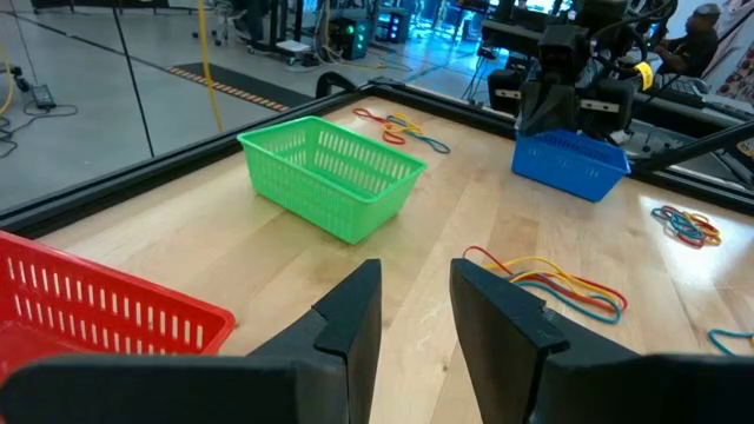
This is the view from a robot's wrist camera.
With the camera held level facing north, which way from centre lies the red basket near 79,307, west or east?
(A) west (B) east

A

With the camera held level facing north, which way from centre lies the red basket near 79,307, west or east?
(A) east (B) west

B

